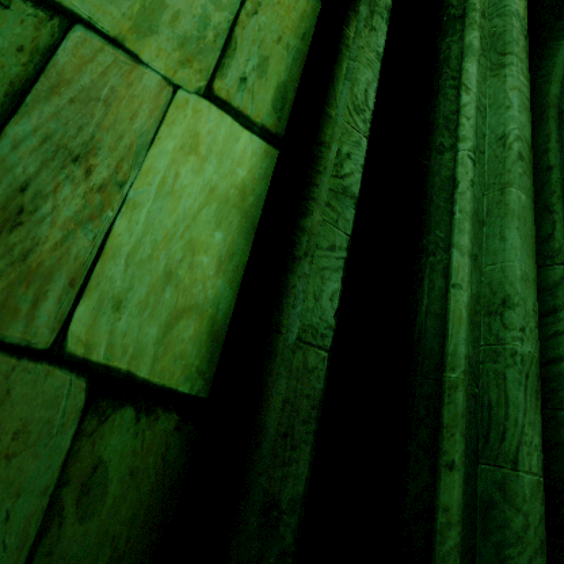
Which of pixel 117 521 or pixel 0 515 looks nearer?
pixel 0 515

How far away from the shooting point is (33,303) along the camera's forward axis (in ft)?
2.92

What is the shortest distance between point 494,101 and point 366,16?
1.94 ft

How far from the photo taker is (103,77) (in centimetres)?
102

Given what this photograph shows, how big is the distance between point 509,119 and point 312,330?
1006 mm

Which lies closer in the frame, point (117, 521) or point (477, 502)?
point (117, 521)

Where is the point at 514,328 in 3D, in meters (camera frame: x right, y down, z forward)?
(0.64, 0.13, 1.13)

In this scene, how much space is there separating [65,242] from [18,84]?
338mm

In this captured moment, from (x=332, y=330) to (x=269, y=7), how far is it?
1.05m

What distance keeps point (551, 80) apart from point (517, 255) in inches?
51.4

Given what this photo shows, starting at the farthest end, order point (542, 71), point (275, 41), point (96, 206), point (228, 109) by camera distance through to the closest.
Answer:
1. point (542, 71)
2. point (275, 41)
3. point (228, 109)
4. point (96, 206)

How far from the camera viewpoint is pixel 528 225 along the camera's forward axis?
1.28 meters

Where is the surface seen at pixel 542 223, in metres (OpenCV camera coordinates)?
(1.11, -0.25, 1.70)

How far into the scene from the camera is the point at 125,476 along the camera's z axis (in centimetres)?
93

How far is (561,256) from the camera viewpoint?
5.25ft

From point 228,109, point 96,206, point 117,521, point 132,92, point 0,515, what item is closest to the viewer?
point 0,515

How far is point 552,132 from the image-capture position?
1.81 m

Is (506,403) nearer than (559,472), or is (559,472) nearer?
(506,403)

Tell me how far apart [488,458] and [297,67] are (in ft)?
4.20

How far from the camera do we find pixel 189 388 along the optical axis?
3.37 feet

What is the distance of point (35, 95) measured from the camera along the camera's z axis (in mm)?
940

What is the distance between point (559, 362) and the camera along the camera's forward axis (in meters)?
1.48

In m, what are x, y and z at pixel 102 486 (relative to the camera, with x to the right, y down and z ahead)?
(-0.33, 0.38, 0.91)
